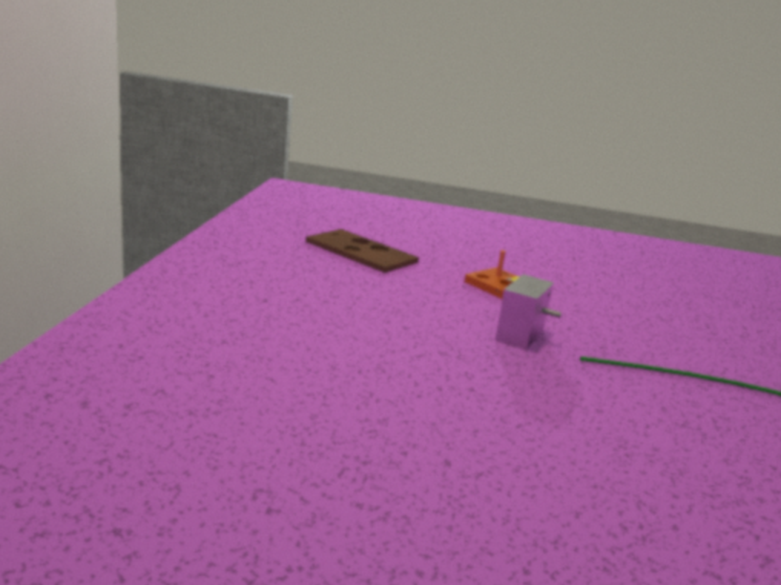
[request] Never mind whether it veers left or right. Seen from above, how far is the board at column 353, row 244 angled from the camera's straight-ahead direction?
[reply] 54 deg
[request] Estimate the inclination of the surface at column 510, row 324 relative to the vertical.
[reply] 0 deg
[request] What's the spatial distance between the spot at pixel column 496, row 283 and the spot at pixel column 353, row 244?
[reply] 20.2 cm
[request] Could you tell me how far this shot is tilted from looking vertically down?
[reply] 69 deg
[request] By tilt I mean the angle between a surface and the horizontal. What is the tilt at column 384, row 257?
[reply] 4 deg
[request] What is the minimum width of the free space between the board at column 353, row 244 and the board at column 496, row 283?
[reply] 7.6 cm
